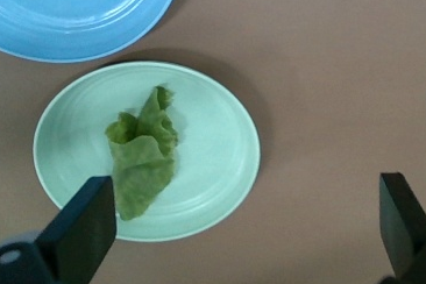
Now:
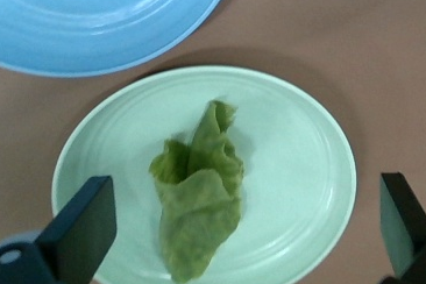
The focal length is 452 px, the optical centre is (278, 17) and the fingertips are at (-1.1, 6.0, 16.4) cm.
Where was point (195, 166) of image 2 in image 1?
[140, 133]
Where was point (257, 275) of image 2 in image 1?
[185, 219]
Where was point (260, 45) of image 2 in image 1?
[194, 49]
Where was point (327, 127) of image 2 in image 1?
[241, 115]
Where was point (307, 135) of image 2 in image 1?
[227, 118]
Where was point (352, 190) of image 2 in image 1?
[256, 162]
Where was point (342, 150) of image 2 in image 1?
[251, 133]
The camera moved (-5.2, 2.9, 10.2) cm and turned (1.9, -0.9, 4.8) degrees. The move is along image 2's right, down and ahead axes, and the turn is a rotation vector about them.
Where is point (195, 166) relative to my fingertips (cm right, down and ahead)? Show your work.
Match in image 1: (140, 133)
Lens distortion: small
With the camera's turn undone = (140, 133) rotated by (-1.9, 0.9, -4.8) degrees = (157, 159)
Parallax in x = 157 - 195 = -38 px
Pixels from centre = 157 - 278 = -121 px
Depth = (focal length × move right - pixels from centre × move ahead) / parallax = (452 × (-5.2) - (-121) × 10.2) / (-38) = (-2350.4 - (-1234.2)) / (-38) = -1116.2 / (-38) = 29.4 cm
Right of the camera = (x - centre x) × depth / focal length = (195 - 278) × 29.4 / 452 = -5.4 cm
Down from the camera = (y - centre y) × depth / focal length = (166 - 17) × 29.4 / 452 = 9.7 cm
Offset = (right, down, depth) - fingertips = (-5.4, 9.7, 29.4) - (-1.1, 6.0, 16.4) = (-4.3, 3.7, 13.0) cm
Between the fingers? no
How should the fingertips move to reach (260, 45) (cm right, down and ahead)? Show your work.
Match in image 1: (194, 49)
Lens distortion: small
With the camera's turn undone = (194, 49) rotated by (-1.9, 0.9, -4.8) degrees = (205, 71)
Parallax in x = 205 - 260 = -55 px
Pixels from centre = 205 - 278 = -73 px
Depth = (focal length × move right - pixels from centre × move ahead) / parallax = (452 × (-5.2) - (-73) × 10.2) / (-55) = (-2350.4 - (-744.6)) / (-55) = -1605.8 / (-55) = 29.2 cm
Right of the camera = (x - centre x) × depth / focal length = (260 - 278) × 29.2 / 452 = -1.2 cm
Down from the camera = (y - centre y) × depth / focal length = (45 - 17) × 29.2 / 452 = 1.8 cm
Offset = (right, down, depth) - fingertips = (-1.2, 1.8, 29.2) - (-1.1, 6.0, 16.4) = (-0.1, -4.2, 12.8) cm
Between the fingers? no
